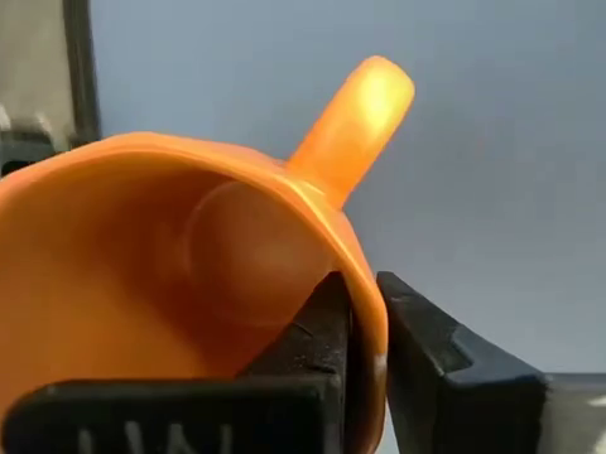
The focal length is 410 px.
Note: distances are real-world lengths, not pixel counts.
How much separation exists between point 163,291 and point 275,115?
9.1 cm

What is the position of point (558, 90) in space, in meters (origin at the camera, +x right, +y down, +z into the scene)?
(0.089, -0.048, 0.136)

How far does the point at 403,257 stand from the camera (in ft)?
0.530

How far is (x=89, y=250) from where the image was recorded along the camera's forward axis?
0.108 m

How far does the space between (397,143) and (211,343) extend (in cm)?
10.1

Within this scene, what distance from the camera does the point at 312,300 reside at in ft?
0.286

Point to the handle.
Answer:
[352,114]

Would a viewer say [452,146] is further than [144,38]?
No

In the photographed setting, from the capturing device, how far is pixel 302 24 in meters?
0.175

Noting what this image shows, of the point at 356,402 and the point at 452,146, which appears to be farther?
the point at 452,146

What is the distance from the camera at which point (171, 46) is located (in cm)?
20.5

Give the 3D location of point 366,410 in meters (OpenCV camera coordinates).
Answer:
(0.013, 0.036, 0.080)

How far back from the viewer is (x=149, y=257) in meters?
0.130

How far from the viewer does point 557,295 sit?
5.46 inches

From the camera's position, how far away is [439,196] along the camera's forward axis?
0.155 m

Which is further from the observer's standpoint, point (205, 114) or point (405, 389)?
point (205, 114)

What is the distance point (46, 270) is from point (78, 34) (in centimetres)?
17.9

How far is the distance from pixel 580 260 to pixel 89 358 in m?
0.155
